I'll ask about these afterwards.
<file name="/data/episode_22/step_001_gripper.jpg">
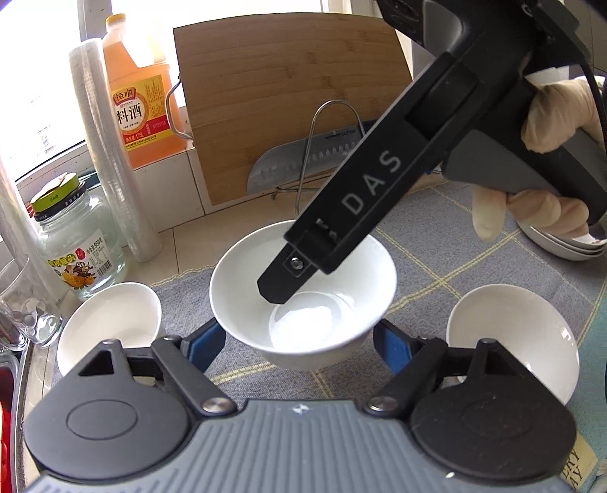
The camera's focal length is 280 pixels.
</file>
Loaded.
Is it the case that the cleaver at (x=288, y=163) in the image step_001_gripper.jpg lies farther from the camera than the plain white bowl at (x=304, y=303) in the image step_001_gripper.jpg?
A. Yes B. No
A
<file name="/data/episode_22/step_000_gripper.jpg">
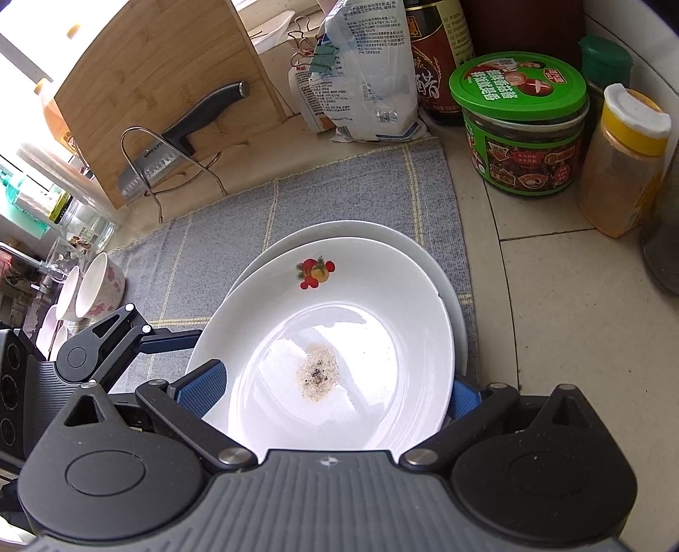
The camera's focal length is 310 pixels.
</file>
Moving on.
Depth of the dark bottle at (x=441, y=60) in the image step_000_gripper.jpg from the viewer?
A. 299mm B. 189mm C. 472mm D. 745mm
B
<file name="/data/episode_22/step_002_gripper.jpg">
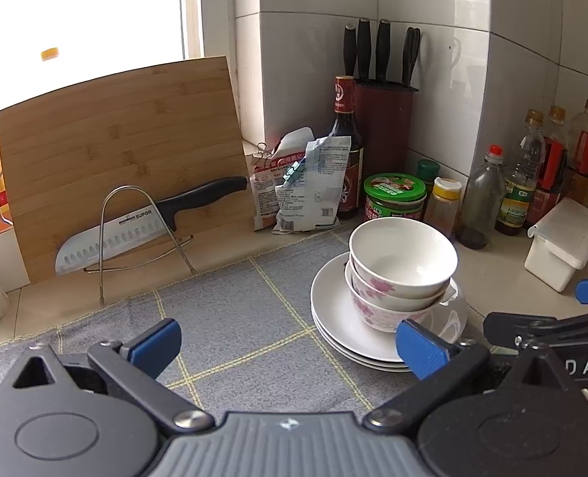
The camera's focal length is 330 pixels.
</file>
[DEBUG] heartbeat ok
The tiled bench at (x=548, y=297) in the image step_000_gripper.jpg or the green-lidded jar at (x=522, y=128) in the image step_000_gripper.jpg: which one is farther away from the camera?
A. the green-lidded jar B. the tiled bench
B
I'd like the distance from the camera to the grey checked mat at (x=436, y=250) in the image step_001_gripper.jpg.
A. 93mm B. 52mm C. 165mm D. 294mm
D
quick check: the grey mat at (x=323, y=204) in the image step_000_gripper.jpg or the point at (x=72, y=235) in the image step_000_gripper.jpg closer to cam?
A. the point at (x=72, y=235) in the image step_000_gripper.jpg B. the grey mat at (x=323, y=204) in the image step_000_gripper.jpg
B
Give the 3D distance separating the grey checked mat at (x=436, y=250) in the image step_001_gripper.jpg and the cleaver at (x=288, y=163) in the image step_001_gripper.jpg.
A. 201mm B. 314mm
A
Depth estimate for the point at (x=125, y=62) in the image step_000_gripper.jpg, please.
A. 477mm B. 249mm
B
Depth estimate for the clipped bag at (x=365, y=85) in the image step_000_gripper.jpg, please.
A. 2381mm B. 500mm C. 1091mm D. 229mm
D
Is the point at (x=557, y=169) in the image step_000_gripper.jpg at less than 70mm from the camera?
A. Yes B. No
B
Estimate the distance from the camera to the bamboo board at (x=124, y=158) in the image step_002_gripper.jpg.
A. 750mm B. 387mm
B
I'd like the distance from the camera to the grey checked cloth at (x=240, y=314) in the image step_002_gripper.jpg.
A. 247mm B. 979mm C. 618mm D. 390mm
D
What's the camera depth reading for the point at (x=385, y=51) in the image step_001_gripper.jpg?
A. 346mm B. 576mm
A
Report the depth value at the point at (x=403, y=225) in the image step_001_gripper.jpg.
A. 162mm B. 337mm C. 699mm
B
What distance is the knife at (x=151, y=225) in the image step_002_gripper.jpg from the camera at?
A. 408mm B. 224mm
A
